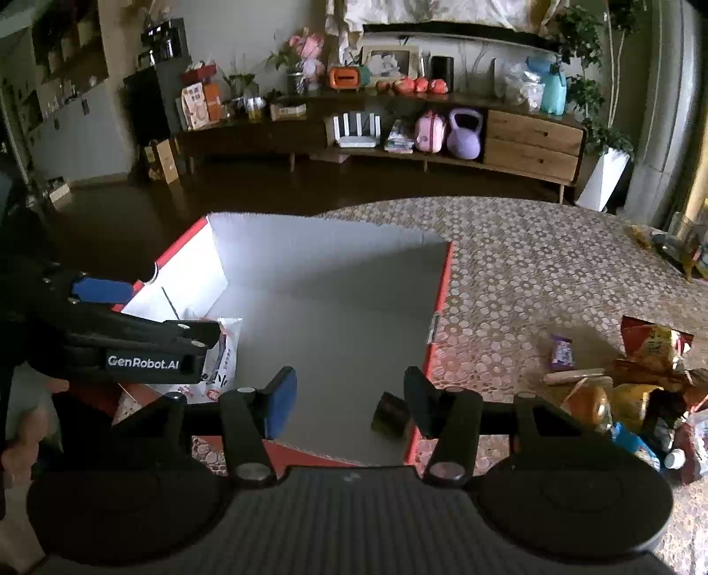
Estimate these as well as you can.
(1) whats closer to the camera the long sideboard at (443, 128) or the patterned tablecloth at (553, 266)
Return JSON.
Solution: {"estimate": "patterned tablecloth"}
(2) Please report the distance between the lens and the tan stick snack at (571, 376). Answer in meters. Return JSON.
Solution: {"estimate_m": 0.274}
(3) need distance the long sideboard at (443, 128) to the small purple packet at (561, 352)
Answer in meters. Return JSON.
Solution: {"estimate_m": 1.504}
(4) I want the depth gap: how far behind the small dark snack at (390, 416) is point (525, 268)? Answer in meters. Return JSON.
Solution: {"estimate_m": 0.168}
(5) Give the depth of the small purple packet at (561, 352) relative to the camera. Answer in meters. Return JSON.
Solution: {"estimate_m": 0.298}
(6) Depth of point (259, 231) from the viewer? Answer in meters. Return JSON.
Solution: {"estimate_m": 0.353}
